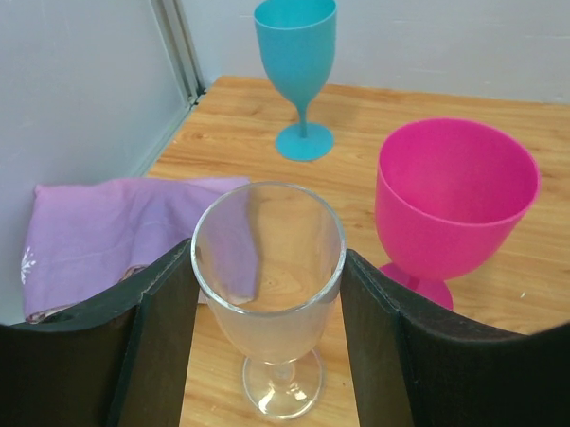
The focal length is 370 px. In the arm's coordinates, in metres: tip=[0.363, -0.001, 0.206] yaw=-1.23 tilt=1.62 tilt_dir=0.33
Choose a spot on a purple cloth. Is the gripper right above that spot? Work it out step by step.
Purple cloth: pixel (93, 234)
Where the gripper would land: (295, 396)
Error right in the image: about -0.193 m
Error up in the image: about 0.137 m
Image right, in the arm's axes = (cos(yaw), sin(yaw)) = (cos(-1.23), sin(-1.23)) = (0.334, -0.942)
Image up, in the arm's axes = (-sin(yaw), cos(yaw)) = (0.942, 0.334)
Move = error right * image right + error up * image up = -0.193 * (0.334, -0.942) + 0.137 * (0.942, 0.334) = (0.065, 0.228) m
Target = tip + move = (0.363, -0.001) + (0.065, 0.228) = (0.428, 0.227) m
Distance to move = sqrt(0.065^2 + 0.228^2) = 0.237 m
Lined up (within 0.02 m)? 0.237 >= 0.02, so no
